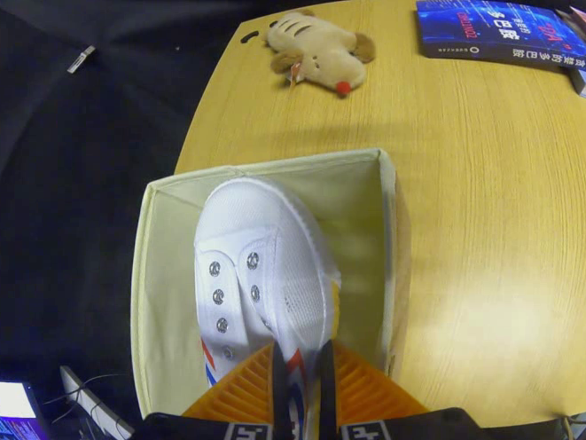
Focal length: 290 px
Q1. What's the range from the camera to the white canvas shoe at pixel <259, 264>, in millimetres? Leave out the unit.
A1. 144

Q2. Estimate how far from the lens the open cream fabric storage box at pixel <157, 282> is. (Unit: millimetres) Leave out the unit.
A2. 229

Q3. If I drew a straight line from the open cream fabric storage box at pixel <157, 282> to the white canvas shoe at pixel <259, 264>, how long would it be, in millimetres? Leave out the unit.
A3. 137

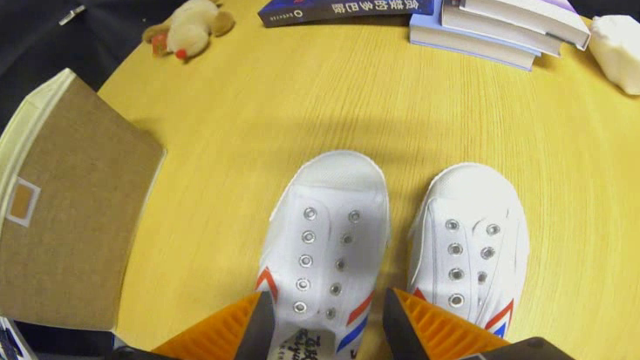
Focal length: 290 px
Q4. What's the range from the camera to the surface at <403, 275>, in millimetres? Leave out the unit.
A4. 199

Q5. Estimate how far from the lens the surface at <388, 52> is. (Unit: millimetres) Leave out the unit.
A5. 315

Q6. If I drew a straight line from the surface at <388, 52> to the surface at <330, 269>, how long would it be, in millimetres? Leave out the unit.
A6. 295

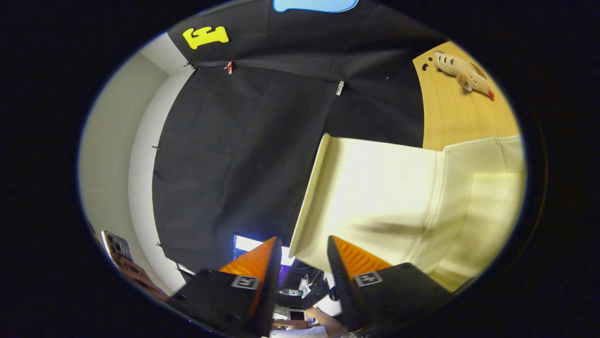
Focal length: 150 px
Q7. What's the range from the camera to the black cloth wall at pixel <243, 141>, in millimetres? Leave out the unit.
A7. 773

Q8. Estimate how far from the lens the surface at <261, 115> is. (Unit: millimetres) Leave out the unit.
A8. 767

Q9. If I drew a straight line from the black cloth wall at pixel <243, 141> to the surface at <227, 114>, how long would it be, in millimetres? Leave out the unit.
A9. 237

